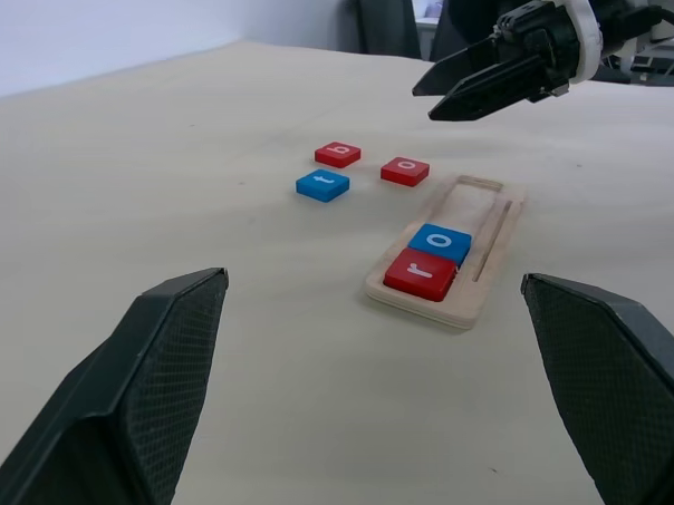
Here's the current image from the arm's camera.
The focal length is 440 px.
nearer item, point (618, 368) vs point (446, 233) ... Point (618, 368)
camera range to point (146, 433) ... 0.062 meters
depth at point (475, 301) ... 0.232 meters
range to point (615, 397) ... 0.068 meters
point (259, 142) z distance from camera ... 0.443 meters
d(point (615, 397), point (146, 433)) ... 0.072 meters
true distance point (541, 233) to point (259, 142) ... 0.279 meters
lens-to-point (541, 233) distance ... 0.303 meters
